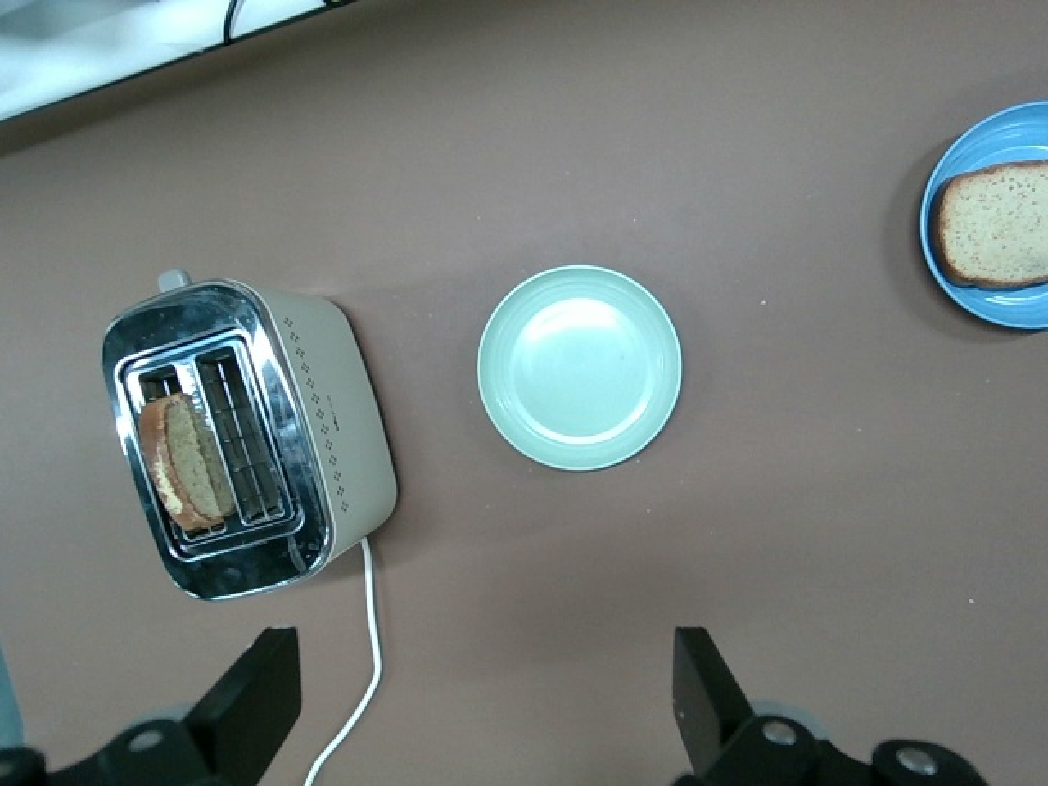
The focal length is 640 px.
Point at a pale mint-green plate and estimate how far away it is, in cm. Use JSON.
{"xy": [580, 347], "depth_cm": 62.9}
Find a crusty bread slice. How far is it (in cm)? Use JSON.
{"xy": [991, 212], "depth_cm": 56.6}
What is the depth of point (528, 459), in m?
0.652
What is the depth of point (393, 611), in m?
0.682
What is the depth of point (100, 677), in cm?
73.1
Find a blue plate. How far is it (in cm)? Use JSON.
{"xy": [1012, 135], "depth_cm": 57.1}
